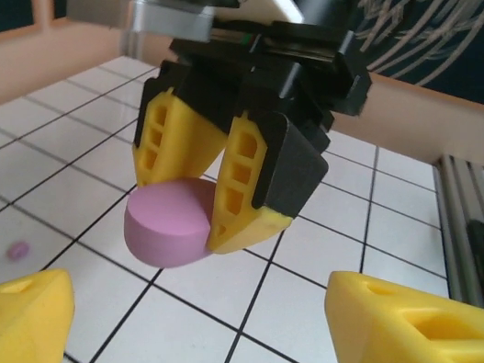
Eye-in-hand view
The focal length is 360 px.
Prompt: Planning a pinch grasp on the pale purple case at (x=167, y=228): how wide is it? [centimeters]
Response: 3.9 cm

Prompt: Which is closest to the camera between the purple earbud at (x=17, y=252) and the pale purple case at (x=167, y=228)?
Response: The pale purple case

